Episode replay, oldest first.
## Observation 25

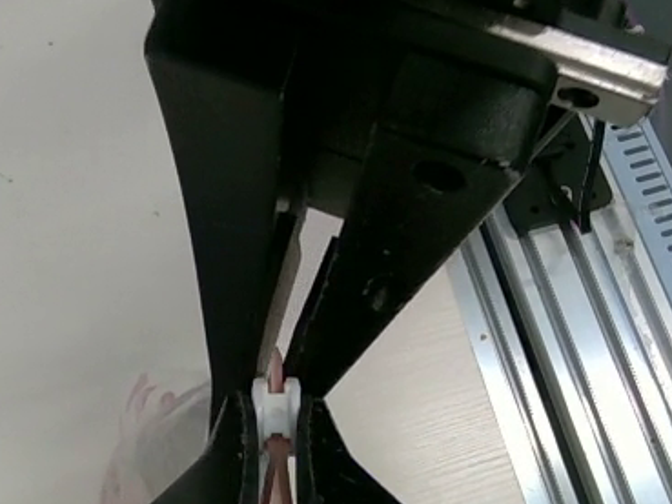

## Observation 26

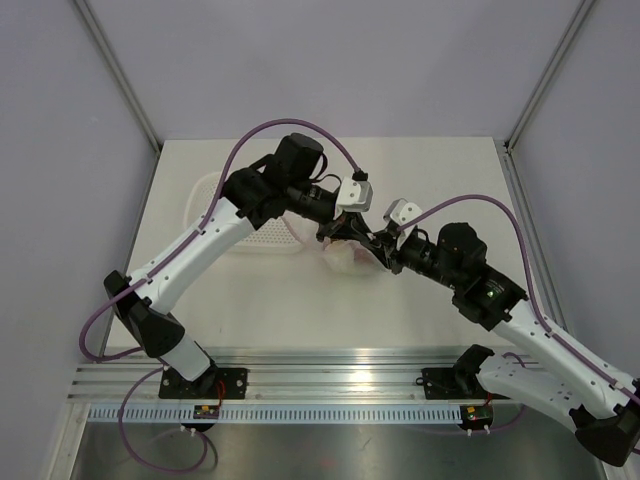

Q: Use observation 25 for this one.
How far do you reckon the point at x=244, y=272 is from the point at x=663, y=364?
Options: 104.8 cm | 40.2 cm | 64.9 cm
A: 40.2 cm
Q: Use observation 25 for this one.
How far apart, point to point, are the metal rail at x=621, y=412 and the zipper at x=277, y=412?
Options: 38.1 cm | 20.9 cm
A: 38.1 cm
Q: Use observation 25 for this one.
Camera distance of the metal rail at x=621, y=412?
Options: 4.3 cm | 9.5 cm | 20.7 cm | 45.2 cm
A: 45.2 cm
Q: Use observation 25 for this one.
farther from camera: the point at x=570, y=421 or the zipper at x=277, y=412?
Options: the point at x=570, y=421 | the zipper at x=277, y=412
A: the point at x=570, y=421
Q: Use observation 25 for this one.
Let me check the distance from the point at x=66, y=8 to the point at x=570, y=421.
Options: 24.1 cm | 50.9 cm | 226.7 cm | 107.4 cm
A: 50.9 cm
